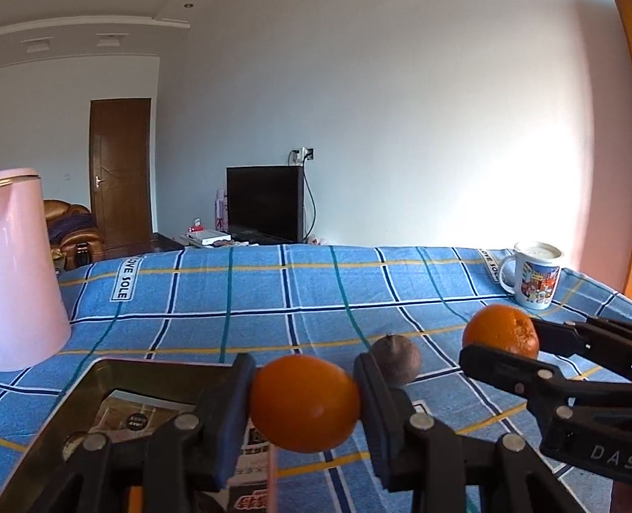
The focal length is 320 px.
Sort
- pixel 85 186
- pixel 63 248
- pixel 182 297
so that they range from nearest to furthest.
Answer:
1. pixel 182 297
2. pixel 63 248
3. pixel 85 186

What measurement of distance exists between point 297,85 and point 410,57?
30.89 inches

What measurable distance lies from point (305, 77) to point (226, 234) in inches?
48.08

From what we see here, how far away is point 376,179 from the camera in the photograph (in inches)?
59.33

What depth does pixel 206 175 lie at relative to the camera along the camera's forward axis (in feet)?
9.085

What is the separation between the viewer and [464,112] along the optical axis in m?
1.117

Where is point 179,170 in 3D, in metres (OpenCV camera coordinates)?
(-1.538, -1.001, 3.256)

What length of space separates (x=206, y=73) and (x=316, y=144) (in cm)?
172.5

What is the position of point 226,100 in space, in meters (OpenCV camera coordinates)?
(-0.735, -1.331, 2.358)

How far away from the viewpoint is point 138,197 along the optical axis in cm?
383.4

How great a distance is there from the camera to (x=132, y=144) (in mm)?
3593

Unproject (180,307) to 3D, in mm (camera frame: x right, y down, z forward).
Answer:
(-175, 65, 378)

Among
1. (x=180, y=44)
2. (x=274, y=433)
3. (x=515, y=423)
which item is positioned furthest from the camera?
(x=180, y=44)

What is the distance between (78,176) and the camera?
3.097 meters

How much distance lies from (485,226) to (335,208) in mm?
821

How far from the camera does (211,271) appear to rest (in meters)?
0.426

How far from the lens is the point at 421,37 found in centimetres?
114.6

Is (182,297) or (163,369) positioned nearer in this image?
(163,369)

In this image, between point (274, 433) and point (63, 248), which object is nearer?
point (274, 433)

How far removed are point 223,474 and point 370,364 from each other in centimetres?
6.4

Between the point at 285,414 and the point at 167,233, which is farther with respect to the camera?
the point at 167,233

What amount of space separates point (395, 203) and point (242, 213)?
108.0cm

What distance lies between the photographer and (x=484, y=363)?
13.0 centimetres
